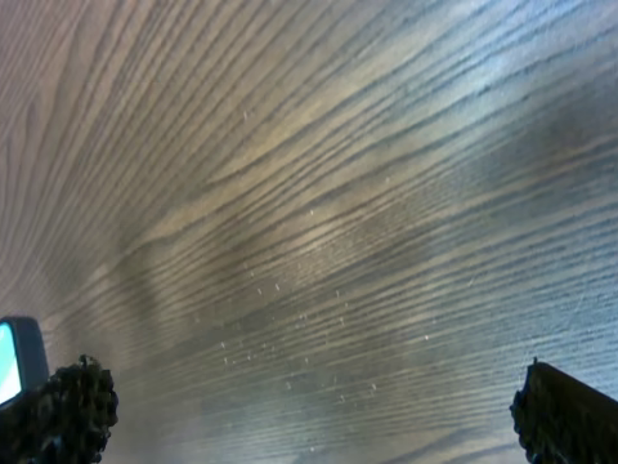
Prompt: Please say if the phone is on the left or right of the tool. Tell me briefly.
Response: From what I can see, left.

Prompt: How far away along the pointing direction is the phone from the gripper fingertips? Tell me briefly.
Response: 6.0cm along the approach axis.

